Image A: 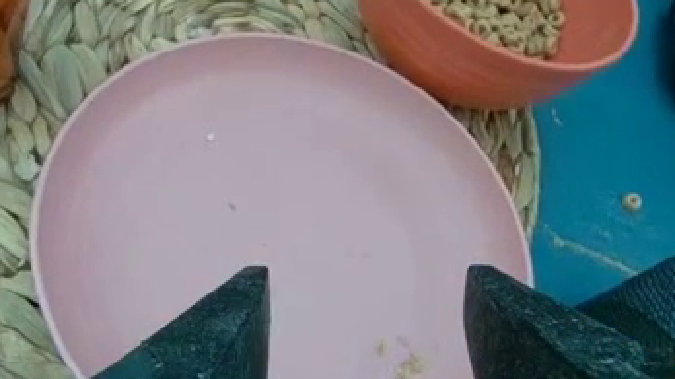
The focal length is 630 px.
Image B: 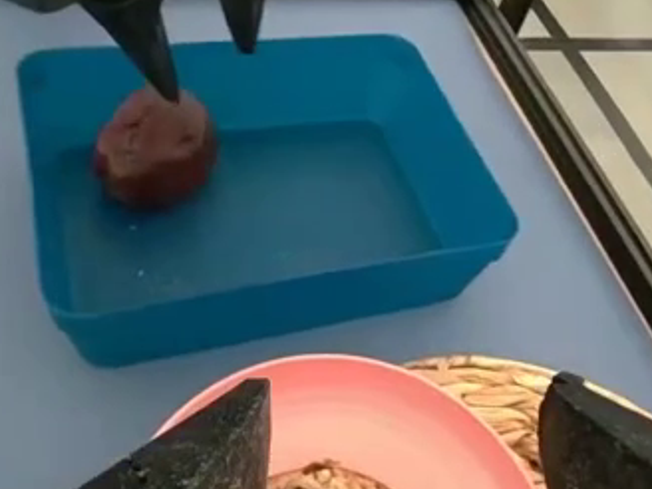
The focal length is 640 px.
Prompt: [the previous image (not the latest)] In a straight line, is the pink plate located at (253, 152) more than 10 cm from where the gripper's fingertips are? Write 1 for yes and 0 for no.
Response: 1

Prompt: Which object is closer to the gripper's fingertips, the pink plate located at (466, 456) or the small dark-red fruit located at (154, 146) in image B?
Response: the pink plate

